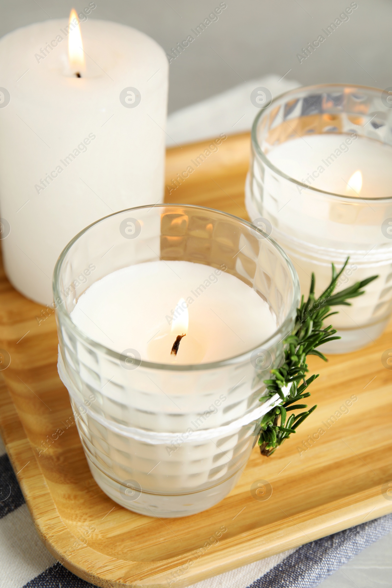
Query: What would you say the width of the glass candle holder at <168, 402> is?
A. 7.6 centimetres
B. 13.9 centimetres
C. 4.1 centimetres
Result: A. 7.6 centimetres
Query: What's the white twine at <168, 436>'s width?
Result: 0.4 centimetres.
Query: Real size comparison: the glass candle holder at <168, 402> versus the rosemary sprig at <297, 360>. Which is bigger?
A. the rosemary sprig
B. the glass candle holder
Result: B. the glass candle holder
